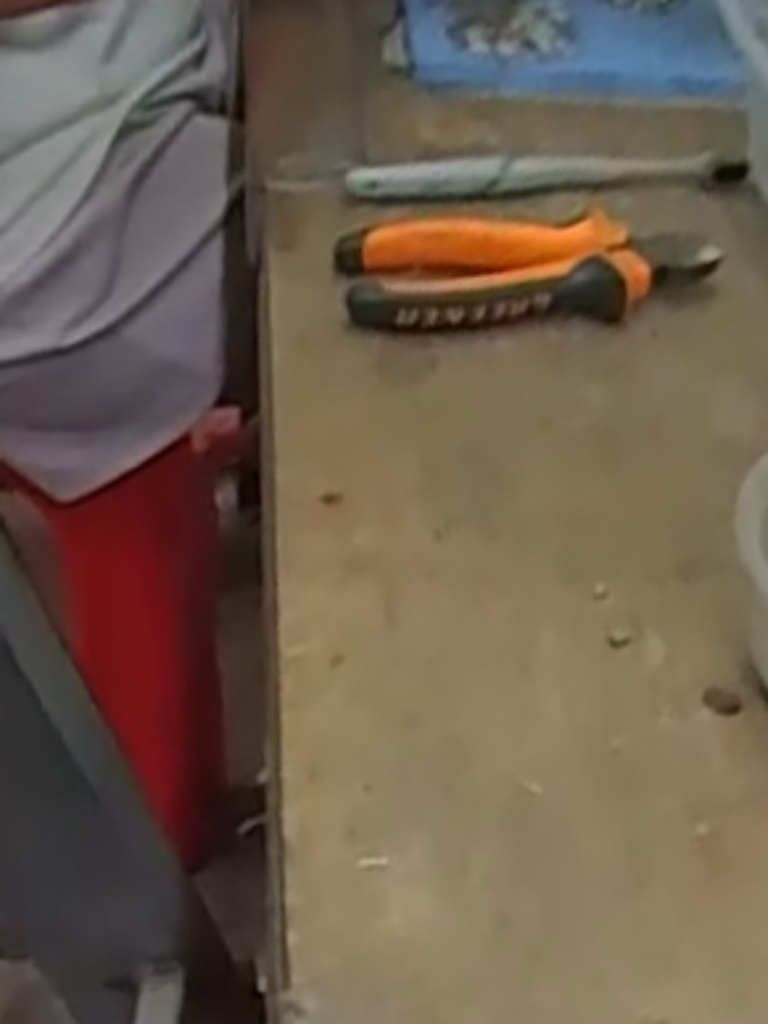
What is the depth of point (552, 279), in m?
0.660
